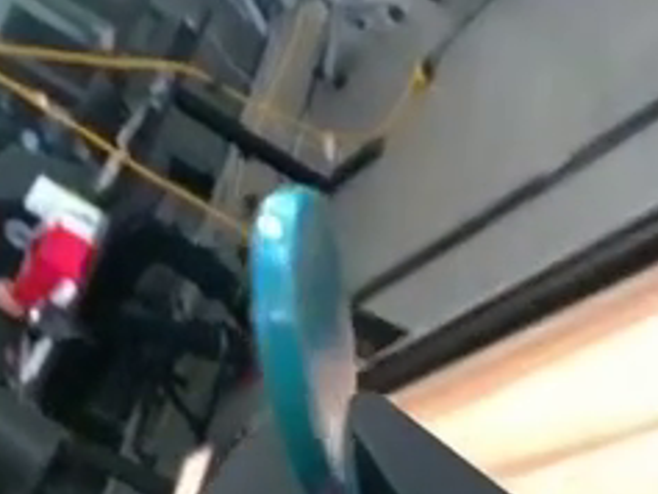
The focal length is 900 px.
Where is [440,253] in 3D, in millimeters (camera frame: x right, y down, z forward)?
(312, 21, 2628)

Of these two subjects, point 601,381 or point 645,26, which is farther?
point 645,26

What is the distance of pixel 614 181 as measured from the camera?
6.902 feet

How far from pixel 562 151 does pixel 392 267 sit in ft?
2.259

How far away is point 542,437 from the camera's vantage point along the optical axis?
0.492m

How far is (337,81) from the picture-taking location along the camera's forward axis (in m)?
4.128

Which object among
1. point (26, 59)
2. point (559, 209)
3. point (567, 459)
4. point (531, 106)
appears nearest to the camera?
point (567, 459)

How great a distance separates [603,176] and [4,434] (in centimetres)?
200.6

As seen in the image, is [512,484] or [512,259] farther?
[512,259]

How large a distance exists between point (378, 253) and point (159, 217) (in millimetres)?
860

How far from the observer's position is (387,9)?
397.9 centimetres

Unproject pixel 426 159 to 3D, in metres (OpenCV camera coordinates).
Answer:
(0.316, -0.290, 3.060)

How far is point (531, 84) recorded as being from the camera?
269.3cm

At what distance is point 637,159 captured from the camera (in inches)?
81.86

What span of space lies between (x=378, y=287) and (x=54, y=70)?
1.665m

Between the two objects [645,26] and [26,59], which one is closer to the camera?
[645,26]

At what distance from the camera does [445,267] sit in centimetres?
254.9

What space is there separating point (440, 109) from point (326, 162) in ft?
2.351

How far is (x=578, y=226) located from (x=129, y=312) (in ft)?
5.571

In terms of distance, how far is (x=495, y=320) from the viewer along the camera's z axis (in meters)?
0.565

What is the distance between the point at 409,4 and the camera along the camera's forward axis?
154.44 inches

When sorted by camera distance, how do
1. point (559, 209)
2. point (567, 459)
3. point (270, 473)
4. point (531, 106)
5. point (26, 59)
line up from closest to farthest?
point (270, 473) < point (567, 459) < point (559, 209) < point (531, 106) < point (26, 59)

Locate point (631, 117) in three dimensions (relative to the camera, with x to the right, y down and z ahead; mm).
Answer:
(700, -300, 2190)
